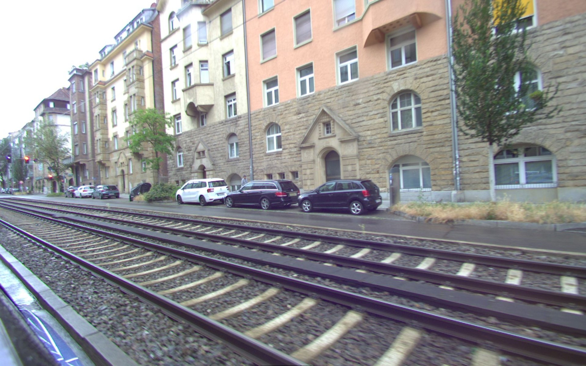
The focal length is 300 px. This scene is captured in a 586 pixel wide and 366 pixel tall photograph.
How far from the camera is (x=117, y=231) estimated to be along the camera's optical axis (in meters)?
9.80

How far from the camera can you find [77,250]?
7.63 meters

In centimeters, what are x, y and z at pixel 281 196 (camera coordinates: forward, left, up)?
(1505, 32, -69)

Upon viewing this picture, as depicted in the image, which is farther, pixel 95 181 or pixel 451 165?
pixel 95 181

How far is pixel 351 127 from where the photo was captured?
17441mm

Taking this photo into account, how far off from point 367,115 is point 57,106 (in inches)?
2936

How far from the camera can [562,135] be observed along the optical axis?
11555 mm

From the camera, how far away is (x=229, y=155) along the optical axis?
2515 cm

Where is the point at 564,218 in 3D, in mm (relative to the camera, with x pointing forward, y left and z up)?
(8245, -7467, -958)

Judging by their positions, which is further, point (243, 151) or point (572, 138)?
point (243, 151)

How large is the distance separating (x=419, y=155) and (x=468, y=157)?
2.26 meters

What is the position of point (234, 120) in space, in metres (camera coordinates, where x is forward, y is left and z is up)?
(24.20, 4.32, 4.73)

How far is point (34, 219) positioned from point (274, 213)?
471 inches

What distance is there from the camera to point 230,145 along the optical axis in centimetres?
2550

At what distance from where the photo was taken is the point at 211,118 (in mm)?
26268

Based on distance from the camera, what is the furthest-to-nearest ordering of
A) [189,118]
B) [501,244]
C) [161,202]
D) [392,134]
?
[189,118] > [161,202] > [392,134] > [501,244]

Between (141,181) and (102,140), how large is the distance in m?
11.4

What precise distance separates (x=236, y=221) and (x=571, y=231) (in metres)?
9.71

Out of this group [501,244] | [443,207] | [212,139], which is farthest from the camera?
[212,139]

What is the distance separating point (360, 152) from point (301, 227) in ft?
30.5

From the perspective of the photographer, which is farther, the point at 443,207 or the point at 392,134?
the point at 392,134

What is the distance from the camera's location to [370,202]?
12.3 meters

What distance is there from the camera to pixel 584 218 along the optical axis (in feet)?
27.1
